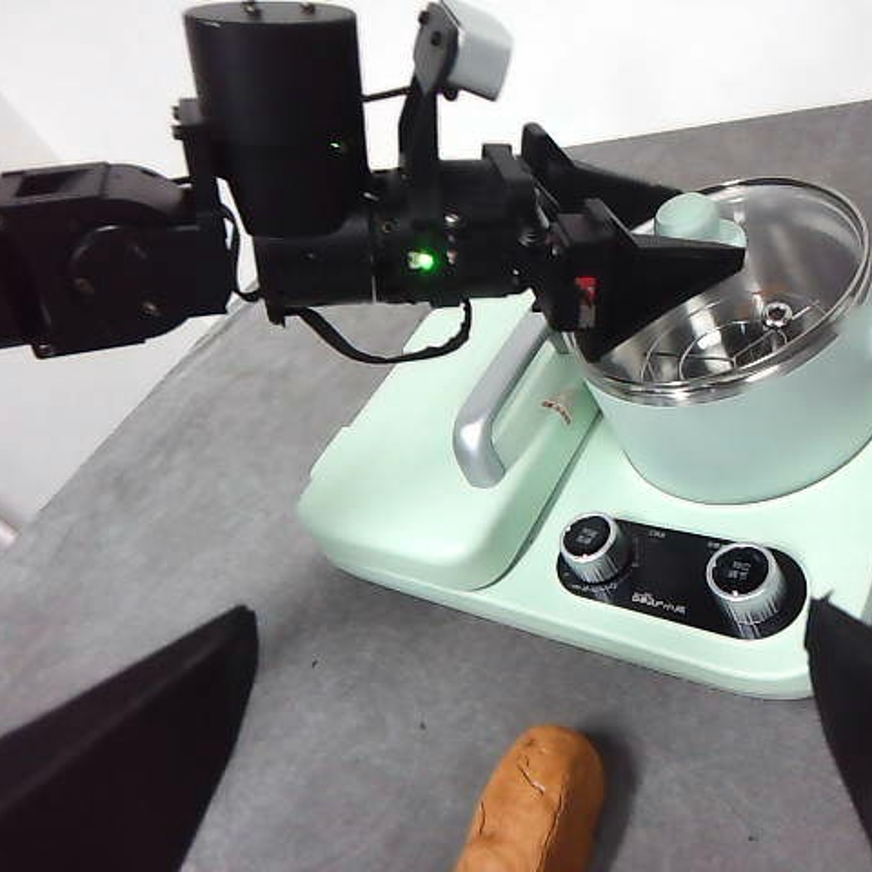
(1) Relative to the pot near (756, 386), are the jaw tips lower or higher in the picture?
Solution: Lower
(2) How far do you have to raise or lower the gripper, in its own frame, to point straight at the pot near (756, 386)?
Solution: 4.1 cm down
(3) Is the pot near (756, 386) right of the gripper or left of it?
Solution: Right
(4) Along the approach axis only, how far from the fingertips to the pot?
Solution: 24.7 cm
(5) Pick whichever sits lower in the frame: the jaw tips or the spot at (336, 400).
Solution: The jaw tips
